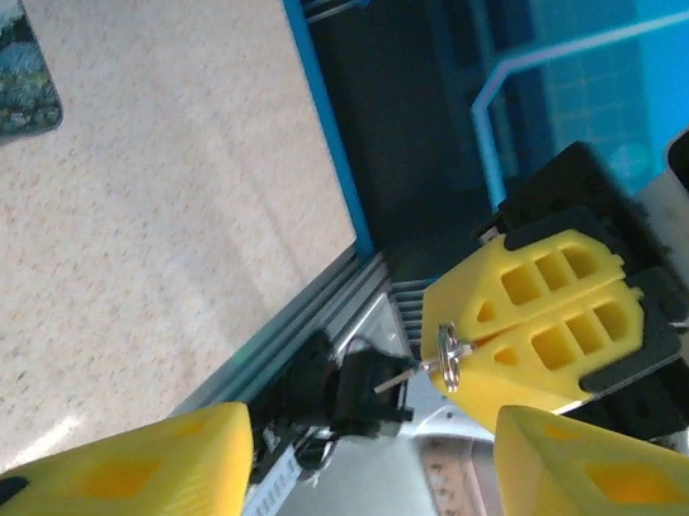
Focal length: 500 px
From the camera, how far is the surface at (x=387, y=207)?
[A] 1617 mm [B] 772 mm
B
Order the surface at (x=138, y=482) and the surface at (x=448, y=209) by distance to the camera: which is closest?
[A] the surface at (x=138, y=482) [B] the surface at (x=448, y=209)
A
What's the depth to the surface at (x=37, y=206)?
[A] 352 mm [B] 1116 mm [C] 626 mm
A
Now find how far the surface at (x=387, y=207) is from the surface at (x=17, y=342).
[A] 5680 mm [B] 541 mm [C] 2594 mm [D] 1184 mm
B
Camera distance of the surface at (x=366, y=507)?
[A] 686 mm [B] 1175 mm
A
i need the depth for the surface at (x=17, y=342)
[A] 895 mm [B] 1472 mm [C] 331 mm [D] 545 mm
C
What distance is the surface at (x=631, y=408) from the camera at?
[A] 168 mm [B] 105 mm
A
